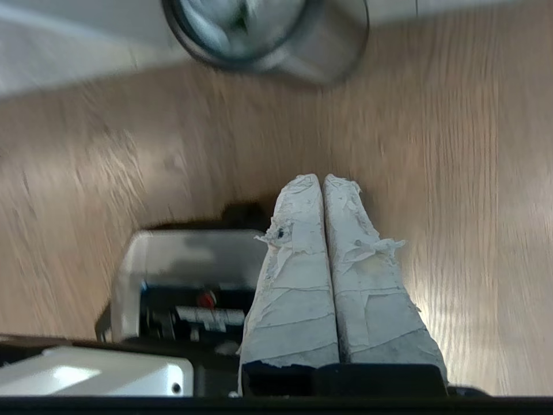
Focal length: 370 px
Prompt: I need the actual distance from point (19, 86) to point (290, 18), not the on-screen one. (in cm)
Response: 89.9 cm

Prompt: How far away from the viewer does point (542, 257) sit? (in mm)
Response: 668 mm

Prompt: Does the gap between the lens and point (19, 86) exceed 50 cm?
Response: yes

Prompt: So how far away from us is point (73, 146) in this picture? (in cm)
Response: 98.5 cm

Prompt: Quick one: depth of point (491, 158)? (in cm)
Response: 66.2 cm

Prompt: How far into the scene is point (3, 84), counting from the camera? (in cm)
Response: 102.9 cm

